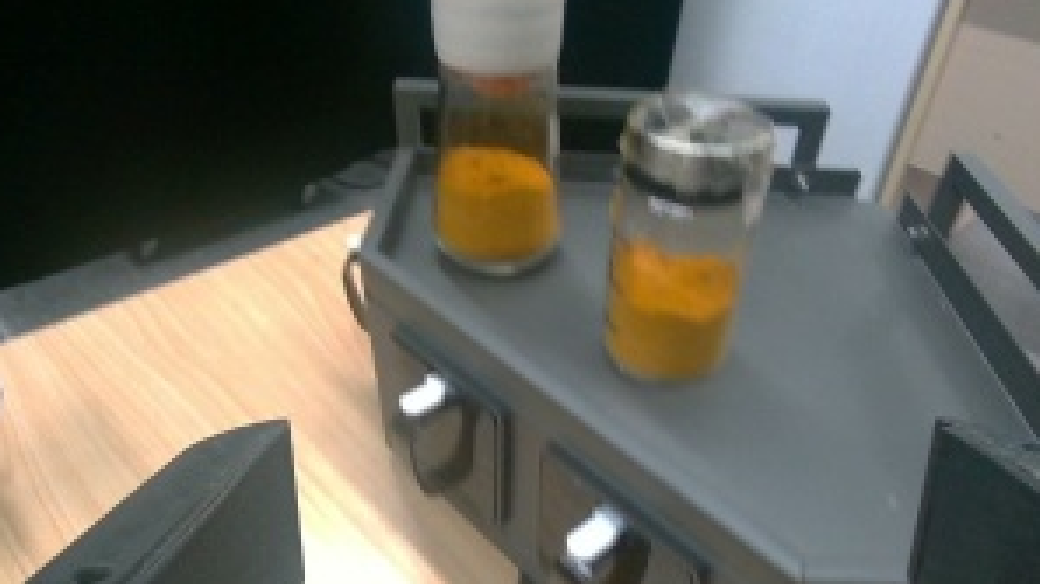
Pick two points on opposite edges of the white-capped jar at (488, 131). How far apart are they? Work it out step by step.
True size ≈ 5.3 cm
Opposite edges: (439, 131), (555, 131)
Size in the image = 555 - 439 = 116 px
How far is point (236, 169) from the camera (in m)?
1.612
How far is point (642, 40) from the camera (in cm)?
178.8
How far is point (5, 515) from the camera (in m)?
0.409
